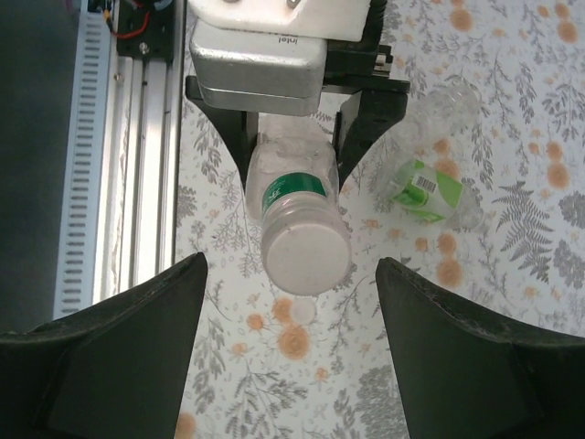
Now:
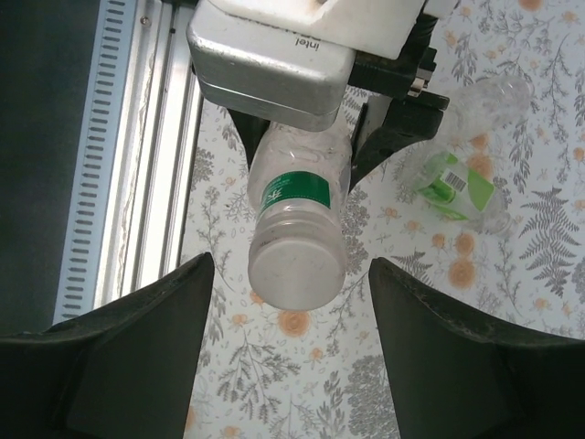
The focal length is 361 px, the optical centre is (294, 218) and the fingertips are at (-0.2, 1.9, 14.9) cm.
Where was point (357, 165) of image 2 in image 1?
[342, 163]
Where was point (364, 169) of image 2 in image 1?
[348, 166]
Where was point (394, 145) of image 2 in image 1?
[372, 136]
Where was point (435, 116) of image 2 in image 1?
[401, 98]
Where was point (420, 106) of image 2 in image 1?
[386, 91]
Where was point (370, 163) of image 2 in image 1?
[353, 158]
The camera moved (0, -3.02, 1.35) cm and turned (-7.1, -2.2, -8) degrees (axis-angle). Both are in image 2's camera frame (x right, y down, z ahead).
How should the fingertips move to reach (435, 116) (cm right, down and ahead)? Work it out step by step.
Match in image 1: (401, 98)
Lens distortion: small
Without the rotation = (401, 98) rotated by (7.1, 2.2, 8) degrees = (442, 63)
Disparity in y = 63 - 116 = -53 px
Pixels from centre = 63 - 218 = -155 px
Depth = (focal length × move down - pixels from centre × move ahead) / disparity = (361 × (-3.02) - (-155) × 1.35) / (-53) = (-1090.22 - (-209.25)) / (-53) = -880.97 / (-53) = 16.6 cm
Right of the camera = (x - centre x) × depth / focal length = (435 - 294) × 16.6 / 361 = 6.5 cm
Down from the camera = (y - centre y) × depth / focal length = (116 - 218) × 16.6 / 361 = -4.7 cm
Offset = (right, down, depth) - fingertips = (6.5, -4.7, 16.6) - (-0.2, 1.9, 14.9) = (6.7, -6.6, 1.7) cm
Between the fingers? no
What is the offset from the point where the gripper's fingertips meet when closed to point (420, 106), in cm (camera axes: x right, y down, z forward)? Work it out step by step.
Match in image 1: (386, 91)
Lens distortion: small
Without the rotation = (386, 91) rotated by (7.1, 2.2, 8) degrees = (427, 53)
Disparity in y = 53 - 106 = -53 px
Pixels from centre = 53 - 218 = -165 px
Depth = (focal length × move down - pixels from centre × move ahead) / disparity = (361 × (-3.02) - (-165) × 1.35) / (-53) = (-1090.22 - (-222.75)) / (-53) = -867.47 / (-53) = 16.4 cm
Right of the camera = (x - centre x) × depth / focal length = (420 - 294) × 16.4 / 361 = 5.7 cm
Down from the camera = (y - centre y) × depth / focal length = (106 - 218) × 16.4 / 361 = -5.1 cm
Offset = (right, down, depth) - fingertips = (5.7, -5.1, 16.4) - (-0.2, 1.9, 14.9) = (5.9, -7.0, 1.5) cm
Between the fingers? no
